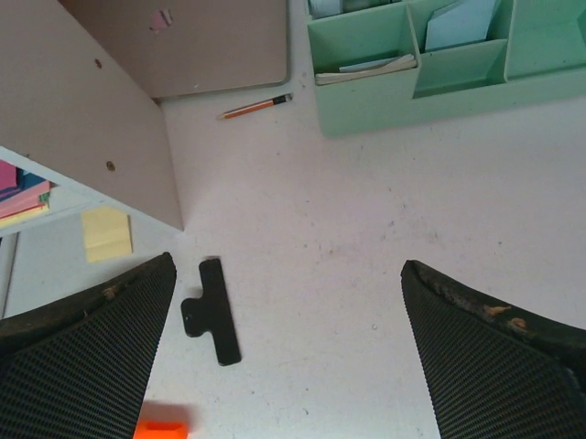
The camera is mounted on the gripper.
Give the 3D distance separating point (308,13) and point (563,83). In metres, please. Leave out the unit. 0.232
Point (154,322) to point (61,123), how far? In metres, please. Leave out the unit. 0.173
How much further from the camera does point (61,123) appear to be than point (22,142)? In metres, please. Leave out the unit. 0.037
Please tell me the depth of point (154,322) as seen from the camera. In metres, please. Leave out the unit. 0.129
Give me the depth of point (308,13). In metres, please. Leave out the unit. 0.306
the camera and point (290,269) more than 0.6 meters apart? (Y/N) N.
